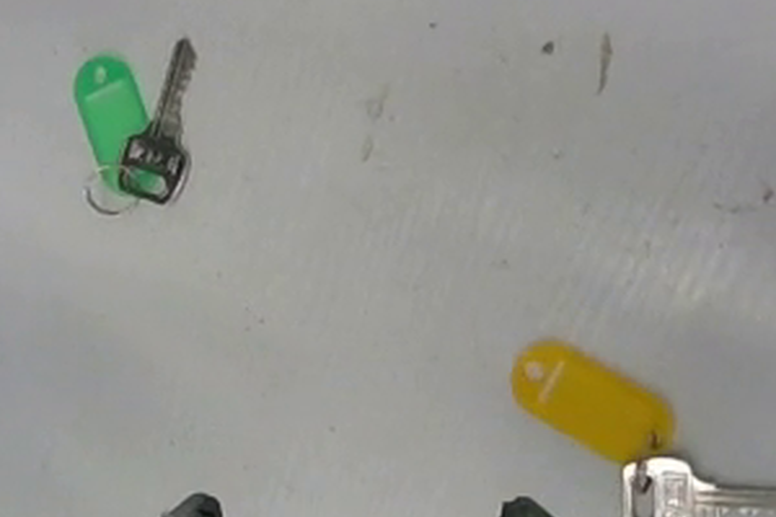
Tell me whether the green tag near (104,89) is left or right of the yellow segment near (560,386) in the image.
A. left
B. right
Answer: A
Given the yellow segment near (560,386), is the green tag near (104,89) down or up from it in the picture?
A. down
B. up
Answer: B
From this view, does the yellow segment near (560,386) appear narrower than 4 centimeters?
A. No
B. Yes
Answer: B
